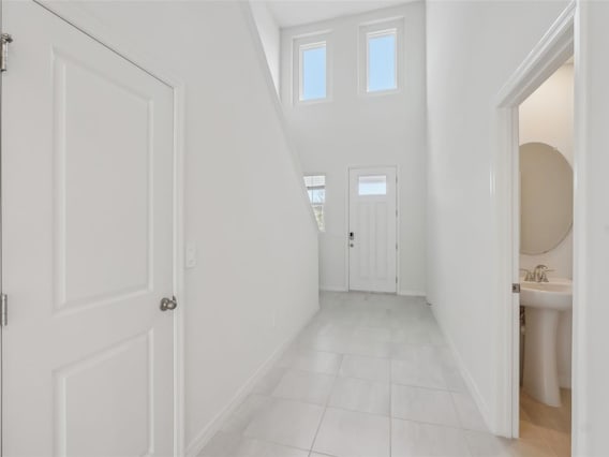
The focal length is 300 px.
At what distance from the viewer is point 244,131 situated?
2179mm

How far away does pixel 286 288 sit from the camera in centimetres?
305

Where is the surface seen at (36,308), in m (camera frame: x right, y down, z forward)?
(-0.80, 0.24, 0.89)

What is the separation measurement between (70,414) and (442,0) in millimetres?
4678

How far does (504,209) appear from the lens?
5.81ft

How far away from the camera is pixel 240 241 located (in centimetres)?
213

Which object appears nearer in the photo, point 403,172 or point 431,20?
point 431,20

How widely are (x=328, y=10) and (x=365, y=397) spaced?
613 cm

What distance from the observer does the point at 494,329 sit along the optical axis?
1803 millimetres

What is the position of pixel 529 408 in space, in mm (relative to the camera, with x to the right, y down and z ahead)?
(1519, 1217, 2070)

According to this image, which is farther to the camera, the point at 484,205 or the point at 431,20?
the point at 431,20

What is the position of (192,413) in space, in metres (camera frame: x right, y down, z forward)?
(-0.60, 0.99, 1.61)

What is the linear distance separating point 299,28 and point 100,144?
242 inches

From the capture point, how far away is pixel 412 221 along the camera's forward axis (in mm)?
5275

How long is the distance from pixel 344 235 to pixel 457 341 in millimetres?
3042

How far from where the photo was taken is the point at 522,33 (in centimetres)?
147

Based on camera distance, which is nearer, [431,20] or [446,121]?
[446,121]

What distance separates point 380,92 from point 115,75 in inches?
205

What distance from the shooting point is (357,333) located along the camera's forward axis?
3419 mm

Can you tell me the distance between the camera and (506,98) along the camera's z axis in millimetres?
1676

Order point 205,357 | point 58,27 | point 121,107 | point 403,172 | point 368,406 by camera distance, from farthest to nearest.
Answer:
point 403,172 → point 368,406 → point 205,357 → point 121,107 → point 58,27

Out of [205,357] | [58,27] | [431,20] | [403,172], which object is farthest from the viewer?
[403,172]

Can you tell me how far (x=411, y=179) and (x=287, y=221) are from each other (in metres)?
3.07
